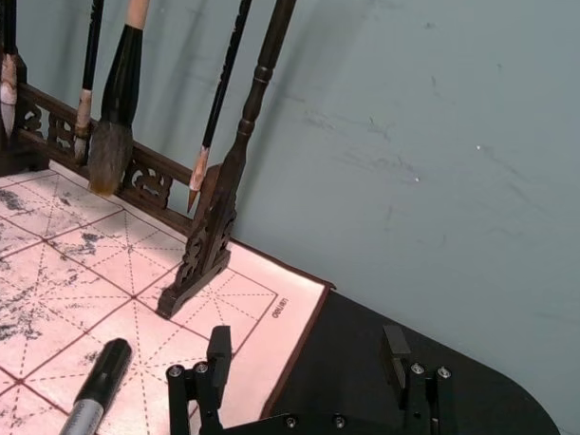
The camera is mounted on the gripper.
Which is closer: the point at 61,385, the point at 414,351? The point at 61,385.
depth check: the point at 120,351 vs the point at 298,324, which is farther The point at 298,324.
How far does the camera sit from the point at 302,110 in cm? 38.2 cm.
